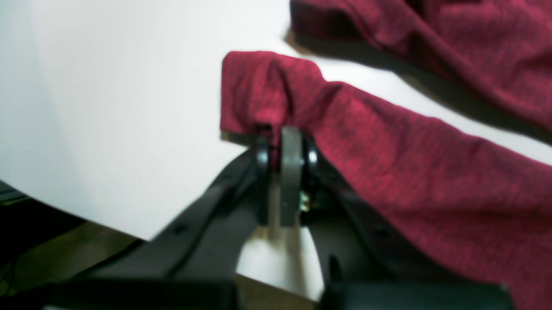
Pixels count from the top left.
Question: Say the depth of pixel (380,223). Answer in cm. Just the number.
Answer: 6.7

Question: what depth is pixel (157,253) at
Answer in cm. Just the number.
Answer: 5.5

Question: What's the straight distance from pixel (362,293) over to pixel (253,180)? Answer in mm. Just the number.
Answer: 60

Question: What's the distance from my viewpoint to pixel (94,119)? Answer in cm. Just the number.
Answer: 13.8

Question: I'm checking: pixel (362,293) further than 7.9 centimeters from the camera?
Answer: No

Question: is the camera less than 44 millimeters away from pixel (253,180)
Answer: No

